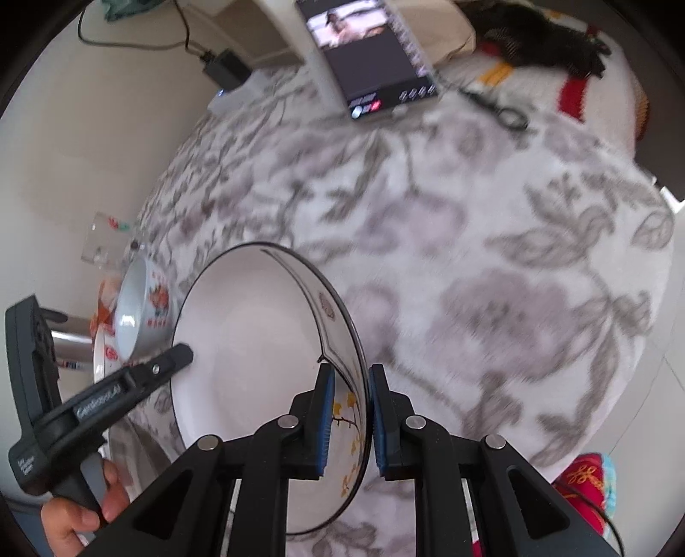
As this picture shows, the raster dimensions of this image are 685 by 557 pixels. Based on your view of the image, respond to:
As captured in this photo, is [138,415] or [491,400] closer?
[491,400]

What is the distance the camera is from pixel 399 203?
0.15 meters

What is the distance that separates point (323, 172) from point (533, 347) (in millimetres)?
181

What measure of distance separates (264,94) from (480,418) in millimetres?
432

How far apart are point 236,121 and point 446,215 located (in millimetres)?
333

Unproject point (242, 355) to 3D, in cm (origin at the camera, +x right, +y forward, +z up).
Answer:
(-7.0, 16.3, -3.6)

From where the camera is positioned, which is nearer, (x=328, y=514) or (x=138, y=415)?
(x=328, y=514)

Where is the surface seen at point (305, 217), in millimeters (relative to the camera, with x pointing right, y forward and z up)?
(-30, 181, 60)

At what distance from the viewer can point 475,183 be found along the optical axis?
0.13 meters

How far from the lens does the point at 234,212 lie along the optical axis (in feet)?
0.73

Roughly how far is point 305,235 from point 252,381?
0.10 meters

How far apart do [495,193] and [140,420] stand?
469 millimetres

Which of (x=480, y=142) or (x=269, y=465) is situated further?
(x=480, y=142)

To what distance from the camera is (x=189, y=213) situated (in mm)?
269

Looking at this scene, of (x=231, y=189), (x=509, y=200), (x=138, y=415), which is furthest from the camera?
(x=138, y=415)

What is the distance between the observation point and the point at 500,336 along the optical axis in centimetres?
11.4

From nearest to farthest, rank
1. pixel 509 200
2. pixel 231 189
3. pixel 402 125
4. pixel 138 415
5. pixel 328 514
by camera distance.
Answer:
pixel 328 514, pixel 509 200, pixel 402 125, pixel 231 189, pixel 138 415

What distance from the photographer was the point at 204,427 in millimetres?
165

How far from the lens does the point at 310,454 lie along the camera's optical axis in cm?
6.6

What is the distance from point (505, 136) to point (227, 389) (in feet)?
0.86

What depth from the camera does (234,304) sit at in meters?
0.17

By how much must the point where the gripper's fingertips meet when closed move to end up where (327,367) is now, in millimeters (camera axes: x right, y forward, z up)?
(-10, -20, 9)

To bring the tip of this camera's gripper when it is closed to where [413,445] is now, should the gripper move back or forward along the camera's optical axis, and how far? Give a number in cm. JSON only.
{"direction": "back", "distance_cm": 6.1}

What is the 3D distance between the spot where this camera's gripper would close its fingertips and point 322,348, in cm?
1.9

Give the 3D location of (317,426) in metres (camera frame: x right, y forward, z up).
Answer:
(-0.009, 0.075, -0.039)

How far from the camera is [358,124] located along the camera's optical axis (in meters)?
0.18

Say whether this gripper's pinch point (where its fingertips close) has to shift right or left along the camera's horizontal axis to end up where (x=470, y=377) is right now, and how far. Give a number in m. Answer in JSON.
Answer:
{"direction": "right", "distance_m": 0.060}
